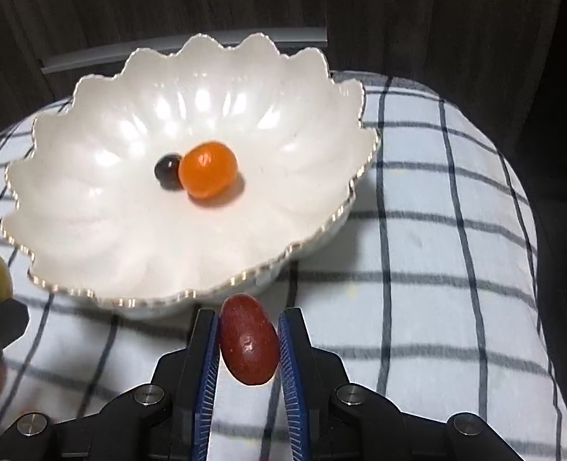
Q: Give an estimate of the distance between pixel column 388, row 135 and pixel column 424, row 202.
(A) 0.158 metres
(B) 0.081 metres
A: B
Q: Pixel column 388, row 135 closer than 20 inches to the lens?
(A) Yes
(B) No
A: A
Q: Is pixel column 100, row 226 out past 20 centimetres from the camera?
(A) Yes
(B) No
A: A
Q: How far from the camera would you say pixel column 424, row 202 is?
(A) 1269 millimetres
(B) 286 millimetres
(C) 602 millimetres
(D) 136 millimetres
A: B
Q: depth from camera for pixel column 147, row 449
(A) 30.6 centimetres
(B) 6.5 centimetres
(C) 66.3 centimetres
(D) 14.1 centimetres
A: B
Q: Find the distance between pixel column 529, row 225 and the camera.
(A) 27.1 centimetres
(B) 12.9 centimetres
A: A
